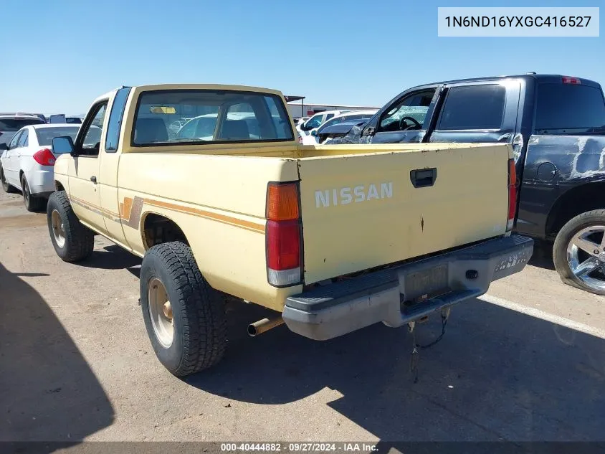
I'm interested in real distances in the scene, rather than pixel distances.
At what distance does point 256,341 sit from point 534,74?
393 cm

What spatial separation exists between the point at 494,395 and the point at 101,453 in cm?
228

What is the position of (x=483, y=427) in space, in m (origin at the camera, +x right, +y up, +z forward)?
(1.00, -1.11, 2.69)

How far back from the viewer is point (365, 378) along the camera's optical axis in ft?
10.6

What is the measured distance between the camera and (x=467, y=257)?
299 centimetres

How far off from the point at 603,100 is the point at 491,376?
433 cm

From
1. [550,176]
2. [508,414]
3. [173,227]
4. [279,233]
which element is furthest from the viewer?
[550,176]

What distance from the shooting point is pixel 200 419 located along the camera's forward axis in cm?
281

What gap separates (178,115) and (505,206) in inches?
105

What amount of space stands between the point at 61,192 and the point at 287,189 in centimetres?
421

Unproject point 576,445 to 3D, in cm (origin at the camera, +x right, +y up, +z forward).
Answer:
(143, -114, 254)

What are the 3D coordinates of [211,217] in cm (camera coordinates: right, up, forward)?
(-51, 5, 272)

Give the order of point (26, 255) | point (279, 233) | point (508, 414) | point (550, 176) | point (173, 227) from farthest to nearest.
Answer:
point (26, 255)
point (550, 176)
point (173, 227)
point (508, 414)
point (279, 233)

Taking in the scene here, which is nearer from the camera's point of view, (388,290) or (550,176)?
(388,290)

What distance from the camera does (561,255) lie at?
478 centimetres

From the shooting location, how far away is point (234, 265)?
8.53ft

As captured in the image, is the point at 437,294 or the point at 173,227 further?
the point at 173,227

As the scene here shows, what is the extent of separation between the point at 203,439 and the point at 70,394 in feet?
3.32

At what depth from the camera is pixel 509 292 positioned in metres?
4.72

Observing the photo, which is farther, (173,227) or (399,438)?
(173,227)

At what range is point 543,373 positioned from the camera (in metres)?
3.25

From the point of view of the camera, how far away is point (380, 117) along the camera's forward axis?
654 cm

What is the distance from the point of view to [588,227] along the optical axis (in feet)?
14.9
